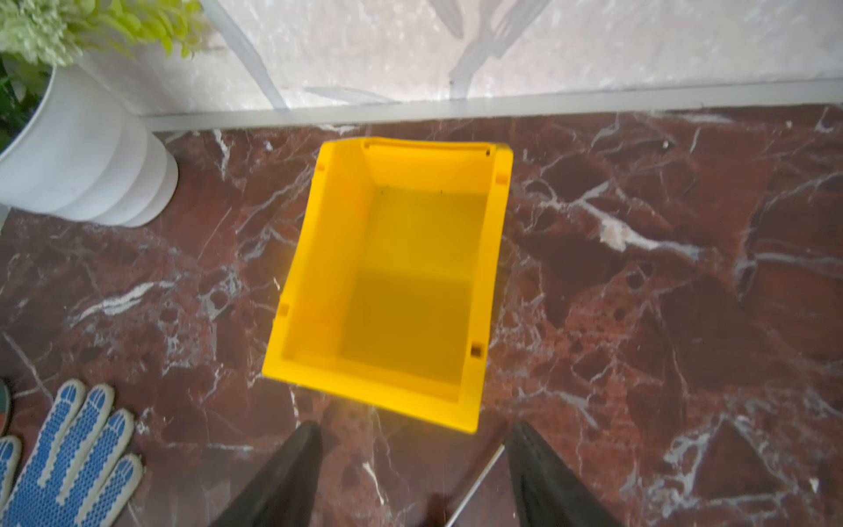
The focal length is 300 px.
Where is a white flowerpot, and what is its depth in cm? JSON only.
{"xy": [86, 167], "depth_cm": 23.9}
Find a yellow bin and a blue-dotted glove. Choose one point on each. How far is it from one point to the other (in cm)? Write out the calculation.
Yellow bin: at (379, 337), depth ≈ 23.5 cm
Blue-dotted glove: at (74, 487), depth ≈ 24.9 cm
Gap in the image plane ≈ 28.5 cm
Depth gap = 24.9 - 23.5 = 1.4 cm
Total distance = sqrt(gap in the image plane^2 + depth gap^2) = sqrt(28.5^2 + 1.4^2) = 28.5 cm
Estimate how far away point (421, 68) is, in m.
0.277
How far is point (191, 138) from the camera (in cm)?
33.5
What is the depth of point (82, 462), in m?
0.254
